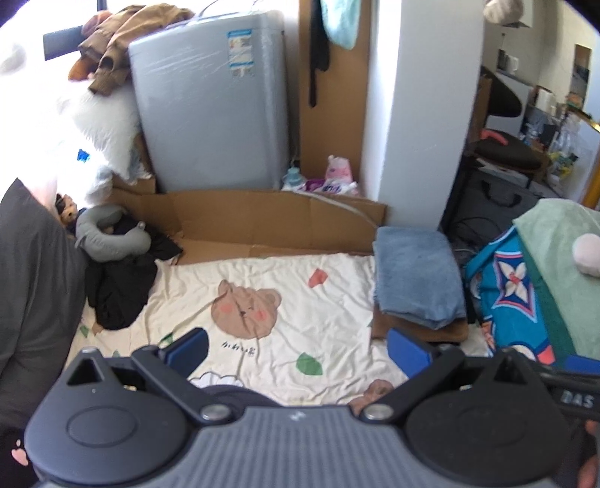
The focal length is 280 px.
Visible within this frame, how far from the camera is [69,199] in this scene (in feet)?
2.344

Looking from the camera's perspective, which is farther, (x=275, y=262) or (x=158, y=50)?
(x=275, y=262)

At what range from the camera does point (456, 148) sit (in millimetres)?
646

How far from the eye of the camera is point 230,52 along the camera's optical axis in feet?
1.879

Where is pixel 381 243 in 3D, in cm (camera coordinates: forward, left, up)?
(76.8, -23.7, 6.4)

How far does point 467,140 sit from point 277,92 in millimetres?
605

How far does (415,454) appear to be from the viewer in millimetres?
45

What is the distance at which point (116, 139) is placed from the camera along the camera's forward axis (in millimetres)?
678

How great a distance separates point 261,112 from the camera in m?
0.718

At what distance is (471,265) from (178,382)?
2.992 ft

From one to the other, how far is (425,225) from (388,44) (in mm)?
579

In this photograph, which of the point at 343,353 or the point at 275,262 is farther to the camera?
the point at 275,262

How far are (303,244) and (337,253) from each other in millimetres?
121

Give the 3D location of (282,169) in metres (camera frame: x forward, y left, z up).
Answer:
(0.952, 0.054, 0.343)

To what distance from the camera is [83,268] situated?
711 mm

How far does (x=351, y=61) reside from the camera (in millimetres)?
740

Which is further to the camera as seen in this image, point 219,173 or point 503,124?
point 503,124

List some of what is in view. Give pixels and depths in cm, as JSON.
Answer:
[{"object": "grey washing machine", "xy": [210, 101], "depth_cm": 67.8}, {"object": "grey neck pillow", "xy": [108, 239], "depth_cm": 74.1}, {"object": "white pillar", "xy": [420, 112], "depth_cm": 59.8}]
